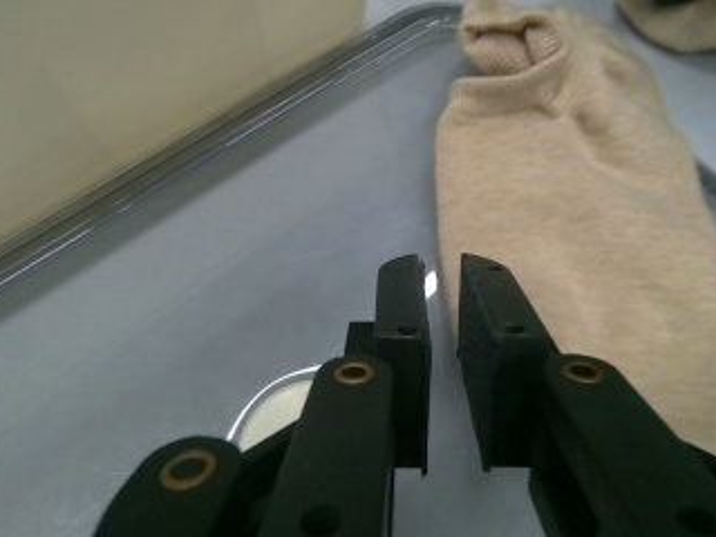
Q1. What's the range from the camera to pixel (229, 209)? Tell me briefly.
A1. 15.4 cm or so.

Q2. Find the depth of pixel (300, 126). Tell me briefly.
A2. About 16.7 cm from the camera.

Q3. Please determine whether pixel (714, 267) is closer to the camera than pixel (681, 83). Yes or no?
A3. yes

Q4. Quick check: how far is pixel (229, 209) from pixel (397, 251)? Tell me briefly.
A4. Around 5.4 cm.

